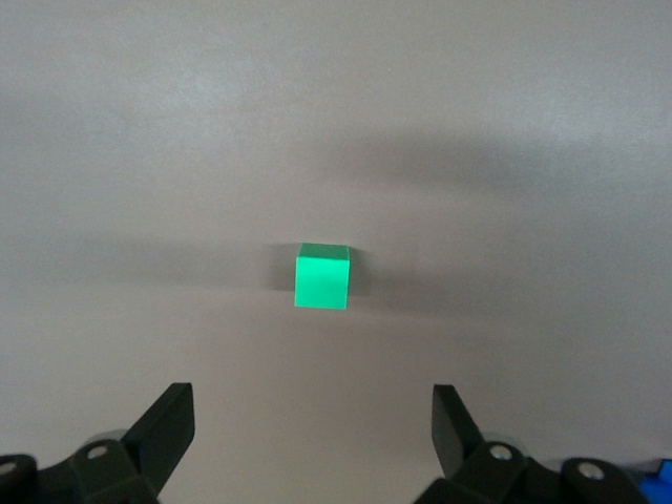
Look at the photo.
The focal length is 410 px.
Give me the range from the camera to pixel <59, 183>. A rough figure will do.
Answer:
28cm or so.
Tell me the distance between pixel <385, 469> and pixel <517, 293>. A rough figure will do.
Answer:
Around 19cm, point to point.
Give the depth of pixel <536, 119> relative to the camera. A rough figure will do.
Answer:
About 26cm from the camera.
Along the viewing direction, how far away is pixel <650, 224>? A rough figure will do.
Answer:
Pixel <650, 224> sits about 29cm away.
